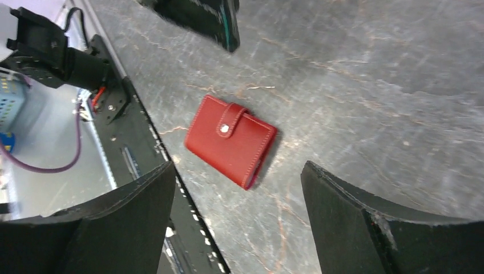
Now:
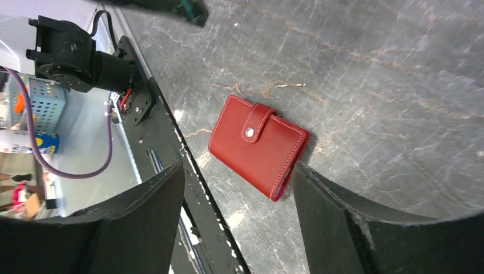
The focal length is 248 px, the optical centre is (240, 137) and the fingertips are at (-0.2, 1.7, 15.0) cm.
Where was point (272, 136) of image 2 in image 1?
[244, 131]
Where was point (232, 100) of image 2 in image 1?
[208, 100]
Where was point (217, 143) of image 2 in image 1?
[193, 139]
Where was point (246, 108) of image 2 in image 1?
[221, 106]
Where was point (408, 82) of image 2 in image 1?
[355, 87]
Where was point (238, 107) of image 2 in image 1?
[213, 105]
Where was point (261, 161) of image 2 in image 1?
[234, 154]
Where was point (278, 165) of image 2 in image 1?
[249, 157]
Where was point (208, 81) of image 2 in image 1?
[184, 82]
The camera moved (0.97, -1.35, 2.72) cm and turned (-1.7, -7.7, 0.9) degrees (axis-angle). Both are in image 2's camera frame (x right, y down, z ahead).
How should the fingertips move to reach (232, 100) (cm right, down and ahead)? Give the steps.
Same point in image 1: (208, 100)
Lens distortion: small
With the camera's turn undone = (208, 100) rotated by (1.7, 7.7, -0.9) degrees = (241, 93)
Parallax in x = 241 - 232 = 9 px, too small to triangulate
Estimated depth ~ 27.8 cm
Right of the camera = (x - centre x) * depth / focal length = (232 - 240) * 27.8 / 248 = -0.9 cm
Down from the camera = (y - centre y) * depth / focal length = (100 - 137) * 27.8 / 248 = -4.1 cm
Offset = (right, down, depth) - fingertips = (-0.9, -4.1, 27.8) - (-0.2, 1.7, 15.0) = (-0.7, -5.8, 12.8) cm
Would the fingertips close on that exact spot? no
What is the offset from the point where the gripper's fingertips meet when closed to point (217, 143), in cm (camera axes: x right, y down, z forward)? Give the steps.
Same point in image 1: (193, 139)
Lens distortion: small
With the camera's turn undone = (193, 139) rotated by (1.7, 7.7, -0.9) degrees = (227, 132)
Parallax in y = 132 - 143 = -11 px
Pixels from centre = 132 - 137 = -5 px
Depth = (focal length * move down - pixels from centre * move ahead) / parallax = (248 * (-1.35) - (-5) * 2.72) / (-11) = (-334.8 - (-13.6)) / (-11) = -321.2 / (-11) = 29.2 cm
Right of the camera = (x - centre x) * depth / focal length = (217 - 240) * 29.2 / 248 = -2.7 cm
Down from the camera = (y - centre y) * depth / focal length = (143 - 137) * 29.2 / 248 = 0.7 cm
Offset = (right, down, depth) - fingertips = (-2.7, 0.7, 29.2) - (-0.2, 1.7, 15.0) = (-2.5, -1.0, 14.2) cm
Would the fingertips close on that exact spot? no
